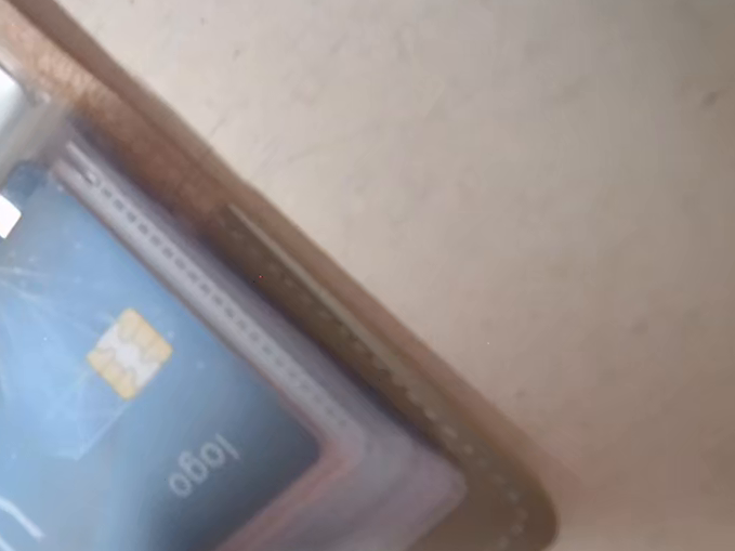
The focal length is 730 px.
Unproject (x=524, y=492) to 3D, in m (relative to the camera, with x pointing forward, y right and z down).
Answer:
(0.109, 0.019, 0.027)

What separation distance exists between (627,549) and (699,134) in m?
0.050

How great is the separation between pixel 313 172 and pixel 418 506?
1.79 inches

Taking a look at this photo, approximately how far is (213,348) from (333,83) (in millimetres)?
36

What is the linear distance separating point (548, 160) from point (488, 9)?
0.018 meters

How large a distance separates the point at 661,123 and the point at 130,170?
6.3 cm

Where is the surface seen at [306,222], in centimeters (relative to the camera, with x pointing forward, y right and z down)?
(10.0, -0.9, -0.7)

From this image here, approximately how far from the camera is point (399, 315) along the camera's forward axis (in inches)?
4.08

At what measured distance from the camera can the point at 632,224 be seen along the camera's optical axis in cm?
9.9

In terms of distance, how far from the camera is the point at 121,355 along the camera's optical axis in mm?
100

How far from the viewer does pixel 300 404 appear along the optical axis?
103mm

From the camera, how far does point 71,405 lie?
10.2 cm

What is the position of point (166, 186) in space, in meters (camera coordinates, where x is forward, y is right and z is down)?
(0.099, -0.028, -0.012)

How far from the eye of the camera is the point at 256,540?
109mm

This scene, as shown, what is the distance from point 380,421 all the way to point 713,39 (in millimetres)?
54

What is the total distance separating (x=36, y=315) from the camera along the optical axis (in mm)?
98

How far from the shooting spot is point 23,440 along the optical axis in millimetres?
104

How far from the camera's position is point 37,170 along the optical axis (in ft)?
0.310
